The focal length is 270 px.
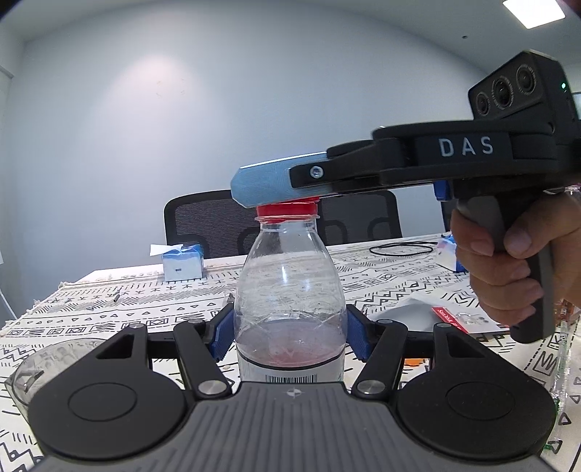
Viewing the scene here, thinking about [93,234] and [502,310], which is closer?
[502,310]

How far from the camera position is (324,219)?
1215mm

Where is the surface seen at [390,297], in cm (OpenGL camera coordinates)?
(16.3, -8.2, -42.1)

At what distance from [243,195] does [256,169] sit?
0.040 feet

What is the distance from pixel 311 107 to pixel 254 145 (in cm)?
48.8

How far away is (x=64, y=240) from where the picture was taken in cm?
126.4

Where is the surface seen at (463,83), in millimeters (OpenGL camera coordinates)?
(1869, 1794, -2080)

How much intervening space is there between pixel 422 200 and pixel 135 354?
2220mm

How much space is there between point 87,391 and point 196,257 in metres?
0.591

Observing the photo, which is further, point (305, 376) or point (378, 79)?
point (378, 79)

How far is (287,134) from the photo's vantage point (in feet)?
5.382

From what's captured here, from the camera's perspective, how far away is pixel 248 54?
1510 mm

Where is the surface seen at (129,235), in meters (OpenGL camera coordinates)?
(-0.976, 0.079, -1.418)

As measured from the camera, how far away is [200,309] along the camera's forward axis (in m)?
0.420

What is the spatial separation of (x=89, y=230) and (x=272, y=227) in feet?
5.696

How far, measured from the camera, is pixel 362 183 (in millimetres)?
91

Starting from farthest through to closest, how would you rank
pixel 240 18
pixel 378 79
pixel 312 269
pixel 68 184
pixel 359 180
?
pixel 378 79
pixel 240 18
pixel 68 184
pixel 312 269
pixel 359 180

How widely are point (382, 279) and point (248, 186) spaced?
0.469 metres

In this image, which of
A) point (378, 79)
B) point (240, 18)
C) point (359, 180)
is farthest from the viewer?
point (378, 79)

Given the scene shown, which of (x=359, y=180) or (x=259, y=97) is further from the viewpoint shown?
(x=259, y=97)

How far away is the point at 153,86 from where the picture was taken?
4.461 feet

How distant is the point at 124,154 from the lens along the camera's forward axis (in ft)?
4.461

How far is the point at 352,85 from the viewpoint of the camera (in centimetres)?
172.3
